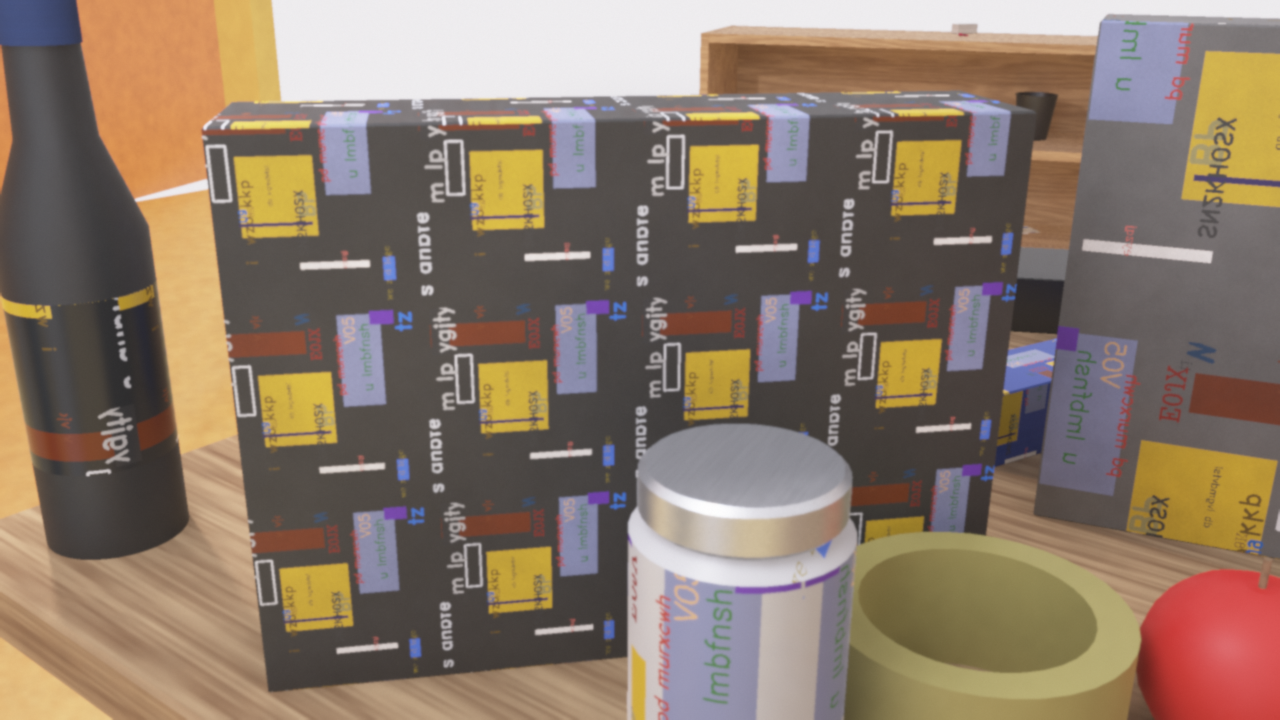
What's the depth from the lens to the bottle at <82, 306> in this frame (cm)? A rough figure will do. ~47 cm
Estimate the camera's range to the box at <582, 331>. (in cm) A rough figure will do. ~39 cm
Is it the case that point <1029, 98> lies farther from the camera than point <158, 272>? No
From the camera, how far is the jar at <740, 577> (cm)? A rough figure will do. ~30 cm
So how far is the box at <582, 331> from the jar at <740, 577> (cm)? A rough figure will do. ~12 cm
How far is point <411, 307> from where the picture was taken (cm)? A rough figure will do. ~38 cm
